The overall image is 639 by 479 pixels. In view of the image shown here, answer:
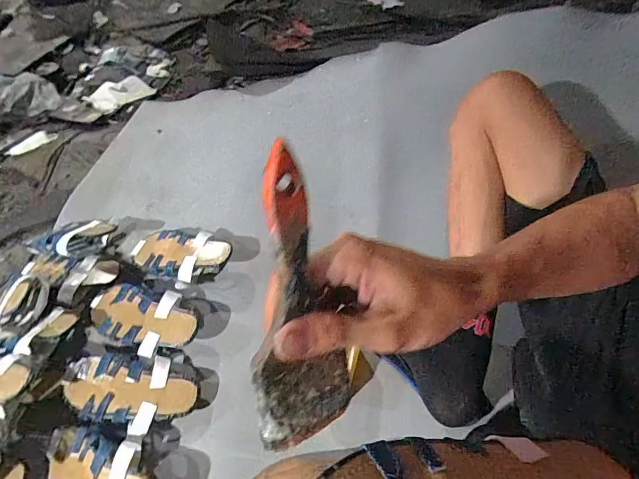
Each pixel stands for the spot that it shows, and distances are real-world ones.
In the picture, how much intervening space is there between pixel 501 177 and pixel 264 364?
49.6cm

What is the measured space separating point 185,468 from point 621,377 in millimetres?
591

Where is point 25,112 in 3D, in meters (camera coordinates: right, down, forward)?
(-0.817, -0.354, 1.103)

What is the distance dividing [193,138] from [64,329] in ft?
1.79

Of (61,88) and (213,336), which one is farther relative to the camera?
(61,88)

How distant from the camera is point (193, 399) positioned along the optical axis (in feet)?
2.03

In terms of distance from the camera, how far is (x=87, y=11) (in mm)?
1388

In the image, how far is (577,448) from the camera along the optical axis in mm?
284

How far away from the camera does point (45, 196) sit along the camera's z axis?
3.141 feet

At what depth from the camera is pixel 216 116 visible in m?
1.02

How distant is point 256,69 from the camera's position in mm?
1208

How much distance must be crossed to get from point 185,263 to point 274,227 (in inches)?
22.50

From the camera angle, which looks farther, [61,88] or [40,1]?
[40,1]

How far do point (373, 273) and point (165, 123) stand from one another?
0.97 m

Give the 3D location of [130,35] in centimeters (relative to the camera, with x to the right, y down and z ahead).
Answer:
(-64.2, -69.4, 134.3)

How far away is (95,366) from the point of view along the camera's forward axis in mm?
660

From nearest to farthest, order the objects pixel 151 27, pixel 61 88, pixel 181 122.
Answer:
1. pixel 181 122
2. pixel 61 88
3. pixel 151 27

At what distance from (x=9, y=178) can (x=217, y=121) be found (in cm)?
52.7

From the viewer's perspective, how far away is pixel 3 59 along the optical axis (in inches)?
53.59

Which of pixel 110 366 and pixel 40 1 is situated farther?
pixel 40 1

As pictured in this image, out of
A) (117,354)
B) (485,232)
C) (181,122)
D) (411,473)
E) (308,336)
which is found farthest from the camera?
(181,122)

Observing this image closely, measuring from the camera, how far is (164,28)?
1329mm

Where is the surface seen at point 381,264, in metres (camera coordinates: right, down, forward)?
(0.038, 0.015, 0.237)
